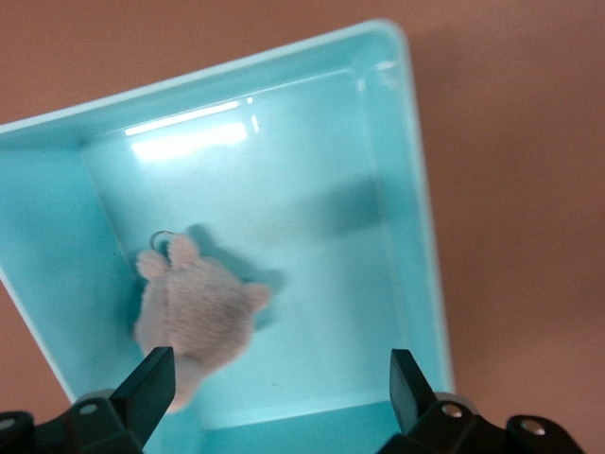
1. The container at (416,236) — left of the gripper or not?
nope
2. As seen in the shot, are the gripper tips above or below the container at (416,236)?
below
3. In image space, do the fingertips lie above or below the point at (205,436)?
above
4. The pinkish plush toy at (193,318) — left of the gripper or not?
yep
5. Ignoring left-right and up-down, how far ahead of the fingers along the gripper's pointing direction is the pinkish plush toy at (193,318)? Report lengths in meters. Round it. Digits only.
0.09
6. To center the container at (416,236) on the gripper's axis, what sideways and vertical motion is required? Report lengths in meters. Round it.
right by 0.08; up by 0.05
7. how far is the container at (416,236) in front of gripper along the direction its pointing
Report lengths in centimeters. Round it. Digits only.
6
